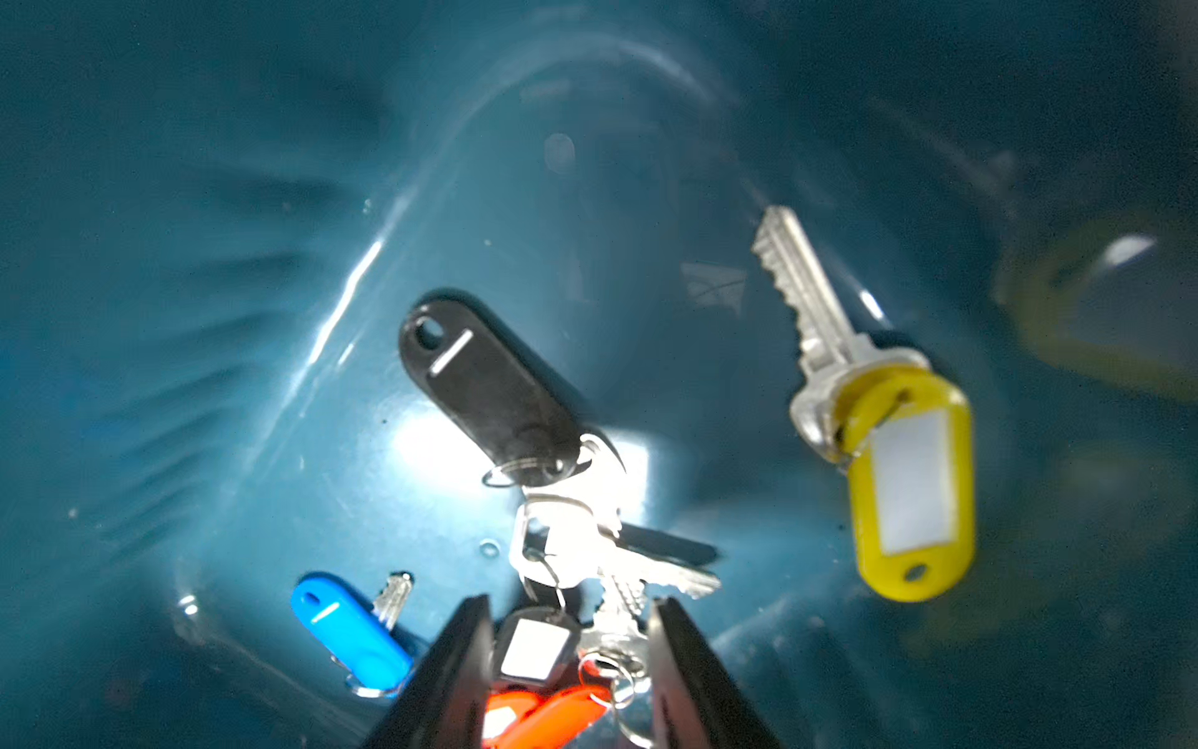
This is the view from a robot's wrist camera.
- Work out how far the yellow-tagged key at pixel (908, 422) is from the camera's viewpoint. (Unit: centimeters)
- about 8.3 cm
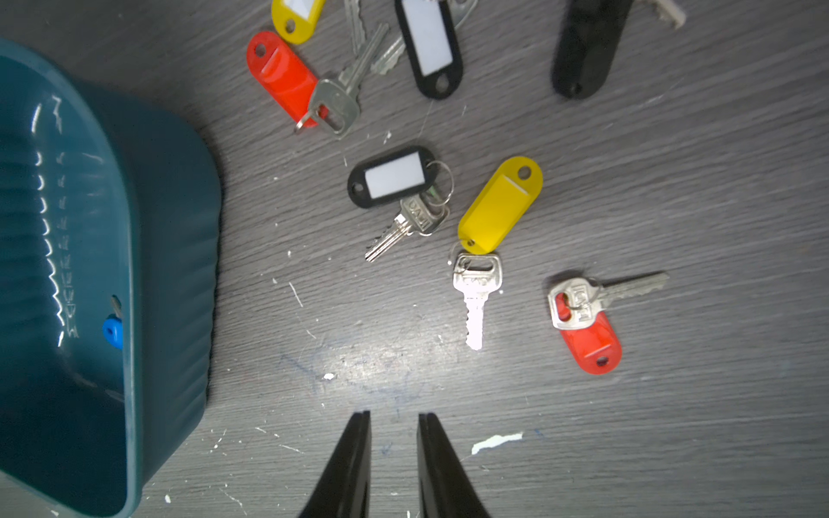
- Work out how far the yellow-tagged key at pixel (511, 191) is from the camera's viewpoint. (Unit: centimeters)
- about 14.0 cm
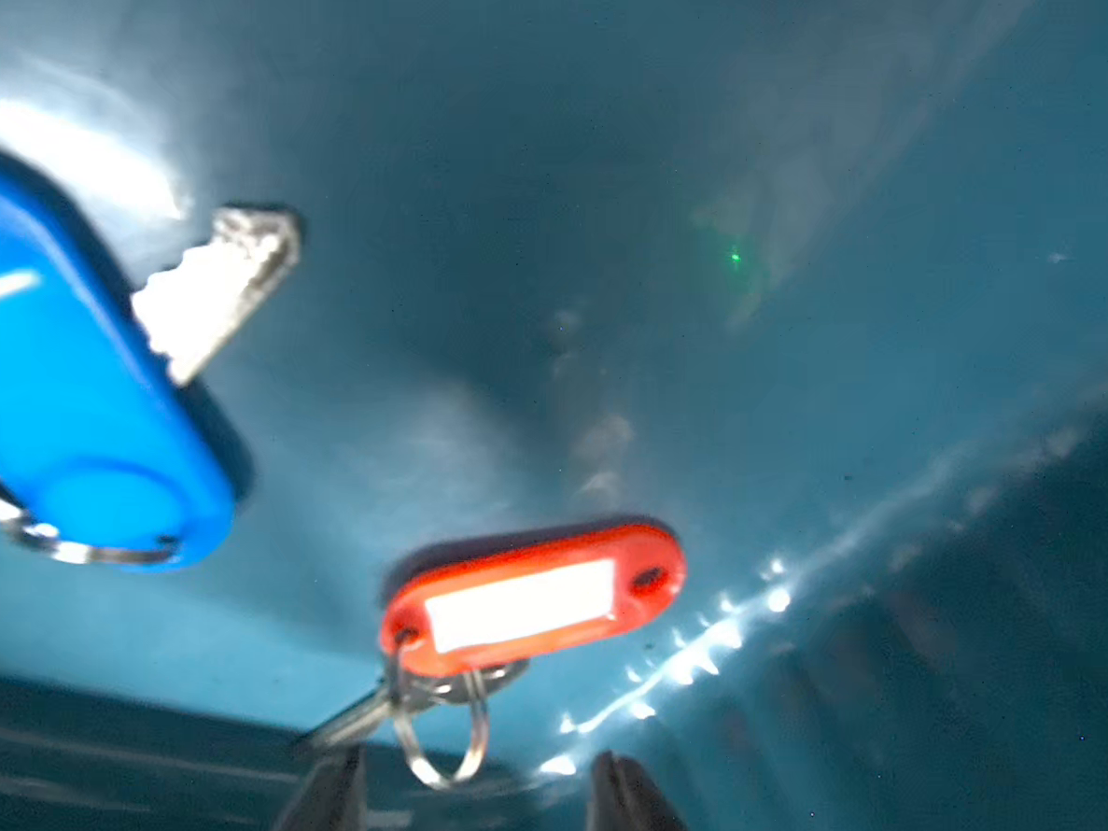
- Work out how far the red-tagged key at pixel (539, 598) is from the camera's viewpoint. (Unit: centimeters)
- about 9.7 cm
